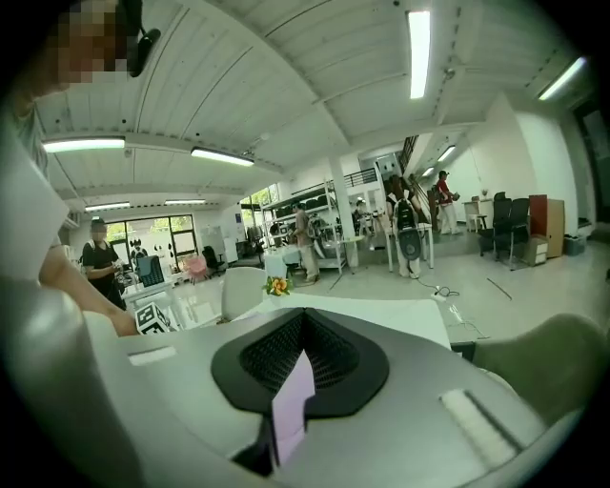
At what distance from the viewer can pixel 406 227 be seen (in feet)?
6.103

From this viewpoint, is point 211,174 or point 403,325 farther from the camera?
point 211,174

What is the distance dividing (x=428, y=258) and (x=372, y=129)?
297.0cm

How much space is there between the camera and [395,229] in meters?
2.002

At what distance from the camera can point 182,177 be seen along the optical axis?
109.86 inches

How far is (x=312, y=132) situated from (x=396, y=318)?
10.236ft

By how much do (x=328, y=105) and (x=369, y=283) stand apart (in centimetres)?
294.7

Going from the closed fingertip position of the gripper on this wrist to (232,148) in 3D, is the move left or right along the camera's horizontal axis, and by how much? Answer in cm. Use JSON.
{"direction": "left", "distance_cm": 144.1}

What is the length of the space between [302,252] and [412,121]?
358.8cm

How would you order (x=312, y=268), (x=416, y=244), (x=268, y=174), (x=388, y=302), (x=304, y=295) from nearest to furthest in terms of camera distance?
(x=388, y=302) → (x=304, y=295) → (x=416, y=244) → (x=312, y=268) → (x=268, y=174)

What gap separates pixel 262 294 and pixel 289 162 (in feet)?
12.214

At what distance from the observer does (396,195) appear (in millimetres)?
1934

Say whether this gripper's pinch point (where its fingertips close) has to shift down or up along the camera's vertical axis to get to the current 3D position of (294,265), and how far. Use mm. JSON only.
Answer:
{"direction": "down", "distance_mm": 550}

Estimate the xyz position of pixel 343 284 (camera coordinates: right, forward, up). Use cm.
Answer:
(67.3, 239.1, -80.6)

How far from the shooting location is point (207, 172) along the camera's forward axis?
117.61 inches

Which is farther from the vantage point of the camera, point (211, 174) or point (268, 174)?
point (268, 174)

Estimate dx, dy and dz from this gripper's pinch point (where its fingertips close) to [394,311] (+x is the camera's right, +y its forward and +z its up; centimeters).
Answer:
(30.0, 29.3, -18.7)

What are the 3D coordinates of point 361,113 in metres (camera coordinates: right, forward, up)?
(1.013, 1.990, 2.218)

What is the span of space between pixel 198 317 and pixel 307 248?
7.934 feet

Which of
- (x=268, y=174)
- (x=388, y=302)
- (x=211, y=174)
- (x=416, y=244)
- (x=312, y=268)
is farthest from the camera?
(x=268, y=174)

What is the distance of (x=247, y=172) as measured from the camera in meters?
3.633

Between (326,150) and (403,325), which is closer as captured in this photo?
(403,325)

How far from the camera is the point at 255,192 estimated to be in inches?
176.47

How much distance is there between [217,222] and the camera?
536.7cm

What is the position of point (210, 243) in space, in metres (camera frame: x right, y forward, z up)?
(-3.734, 5.081, -0.210)

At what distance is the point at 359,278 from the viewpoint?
245.9 cm

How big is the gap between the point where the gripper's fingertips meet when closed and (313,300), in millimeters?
539
